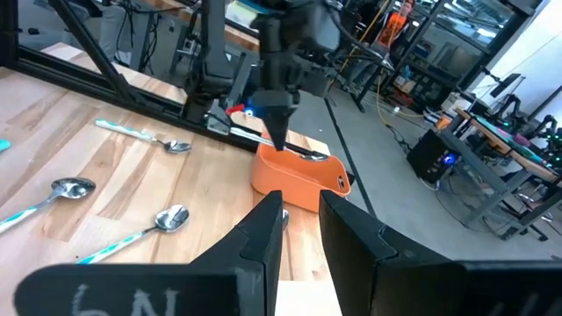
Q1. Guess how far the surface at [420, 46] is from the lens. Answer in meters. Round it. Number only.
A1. 5.03

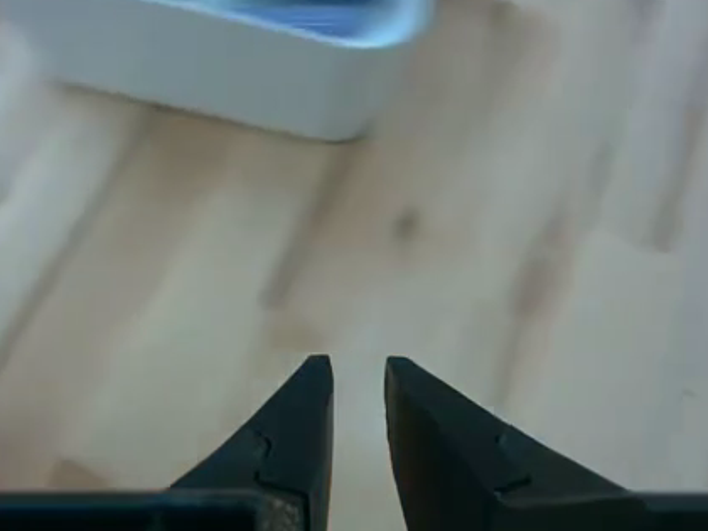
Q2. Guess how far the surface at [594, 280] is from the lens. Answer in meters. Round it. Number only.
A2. 0.28

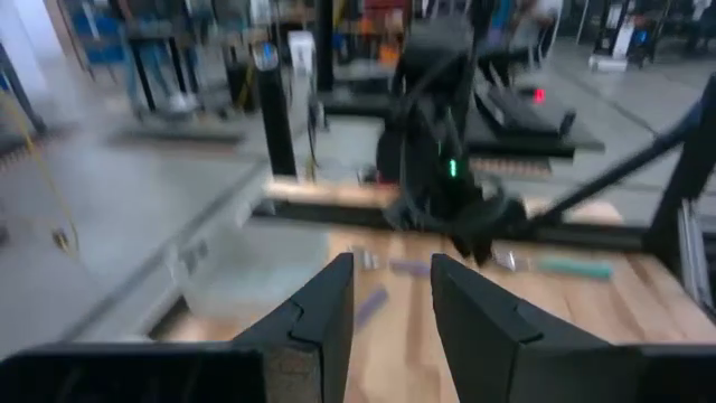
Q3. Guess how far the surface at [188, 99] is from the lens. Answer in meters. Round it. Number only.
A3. 4.23

